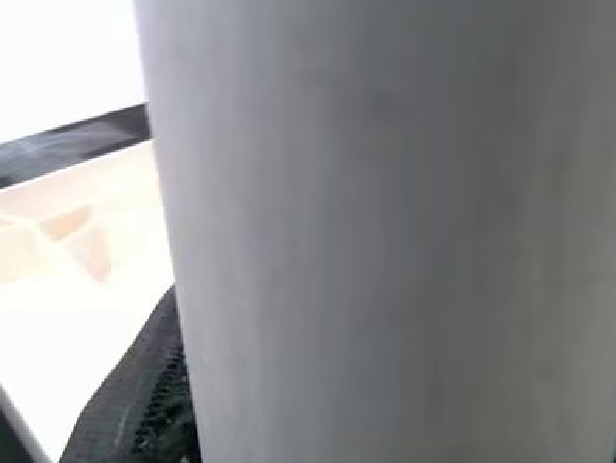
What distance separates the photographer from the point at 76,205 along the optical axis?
1.159ft

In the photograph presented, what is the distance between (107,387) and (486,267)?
43 mm

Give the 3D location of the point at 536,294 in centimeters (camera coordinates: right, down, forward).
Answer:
(1.7, 0.5, 4.7)

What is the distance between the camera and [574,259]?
0.046 m

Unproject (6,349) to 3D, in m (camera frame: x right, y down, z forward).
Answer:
(-0.127, 0.050, 0.267)

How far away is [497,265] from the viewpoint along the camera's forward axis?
4.5 centimetres

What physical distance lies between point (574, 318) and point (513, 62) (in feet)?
0.071

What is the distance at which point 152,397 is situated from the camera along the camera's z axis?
64 millimetres

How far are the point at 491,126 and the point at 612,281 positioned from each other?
0.018 metres

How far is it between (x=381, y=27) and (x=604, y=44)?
0.014m

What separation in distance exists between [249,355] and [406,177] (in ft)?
0.072

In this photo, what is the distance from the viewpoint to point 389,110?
0.041 meters

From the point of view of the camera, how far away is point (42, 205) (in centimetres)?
34.7

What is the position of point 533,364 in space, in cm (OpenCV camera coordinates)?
(1.8, 1.1, 5.0)

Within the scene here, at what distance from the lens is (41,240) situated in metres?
0.319

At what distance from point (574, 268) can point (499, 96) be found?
0.050ft

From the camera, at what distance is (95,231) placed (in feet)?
1.086

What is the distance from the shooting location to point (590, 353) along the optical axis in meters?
0.051
